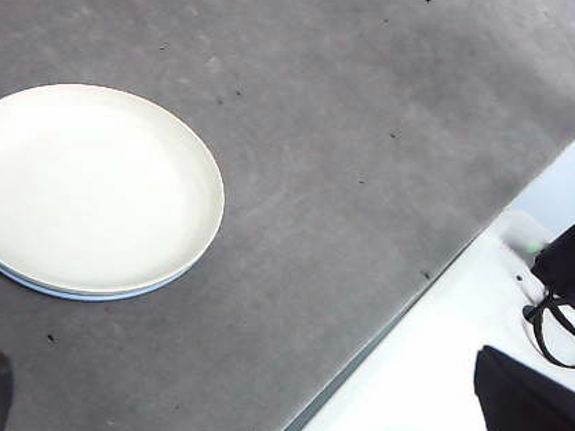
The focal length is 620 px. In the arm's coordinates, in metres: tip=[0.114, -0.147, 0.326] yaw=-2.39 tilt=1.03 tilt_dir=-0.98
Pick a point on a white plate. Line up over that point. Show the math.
White plate: at (83, 187)
Spot straight below the gripper: below the picture
Offset right in the picture ≈ -0.062 m
Offset up in the picture ≈ 0.271 m
Picture right, in the arm's axes = (cos(yaw), sin(yaw)) = (cos(-2.39), sin(-2.39)) = (-0.731, -0.683)
Picture up, in the arm's axes = (-sin(yaw), cos(yaw)) = (0.683, -0.731)
Move = offset right × picture right + offset up × picture up = -0.062 × (-0.731, -0.683) + 0.271 × (0.683, -0.731) = (0.230, -0.156) m
New position = tip + move = (0.114, -0.147) + (0.230, -0.156) = (0.344, -0.303) m
Distance to move = √(0.230² + (-0.156)²) = 0.278 m
Lined up before the move (within 0.02 m)? 0.278 ≥ 0.02, so no
